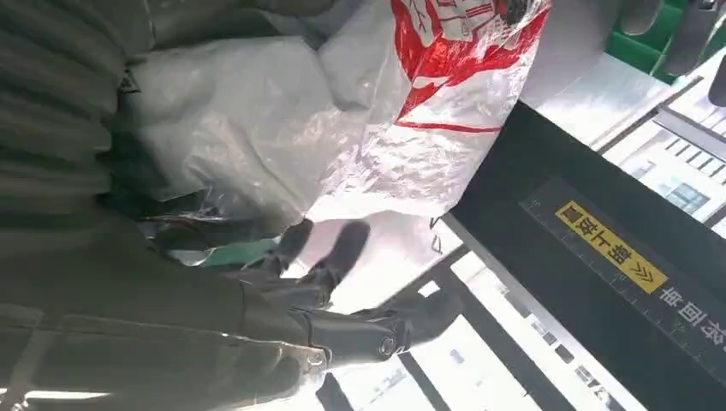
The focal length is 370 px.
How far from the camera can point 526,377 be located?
6.035 feet

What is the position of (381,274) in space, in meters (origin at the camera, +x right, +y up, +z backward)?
(0.027, -0.100, -0.558)

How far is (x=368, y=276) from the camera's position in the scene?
20.73 inches

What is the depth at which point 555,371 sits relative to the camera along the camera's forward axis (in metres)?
1.818

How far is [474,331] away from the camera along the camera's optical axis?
2003 mm

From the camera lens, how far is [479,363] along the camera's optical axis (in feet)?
6.305

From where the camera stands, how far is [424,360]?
2.035 meters

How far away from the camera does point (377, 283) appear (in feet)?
1.912

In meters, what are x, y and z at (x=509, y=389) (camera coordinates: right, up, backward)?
(0.727, -0.901, -1.830)

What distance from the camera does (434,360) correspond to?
6.608 feet

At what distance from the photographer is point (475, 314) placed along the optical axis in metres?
2.057
